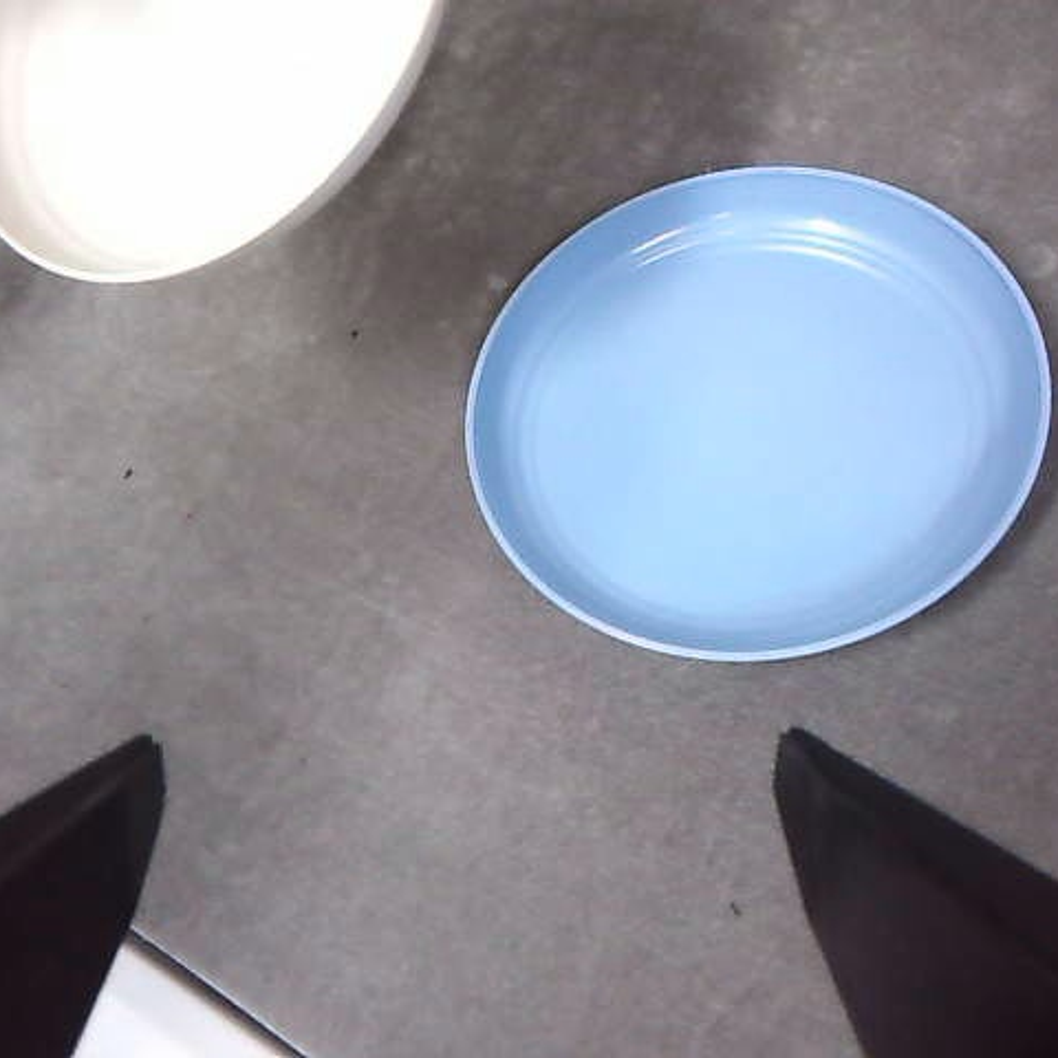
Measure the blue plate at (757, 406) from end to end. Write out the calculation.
Real size ≈ 19.7 cm
Edge pixels: (468, 414), (1048, 414)
Size in pixels = 1048 - 468 = 580 px
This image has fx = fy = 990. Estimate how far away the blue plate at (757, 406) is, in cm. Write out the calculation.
Depth = focal length × real size / size in pixels = 990 × 19.7 / 580 = 33.6 cm
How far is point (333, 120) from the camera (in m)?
0.326
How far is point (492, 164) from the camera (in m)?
0.465
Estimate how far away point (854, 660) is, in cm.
33.1
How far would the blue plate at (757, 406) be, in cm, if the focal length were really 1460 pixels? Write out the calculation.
Depth = focal length × real size / size in pixels = 1460 × 19.7 / 580 = 49.6 cm
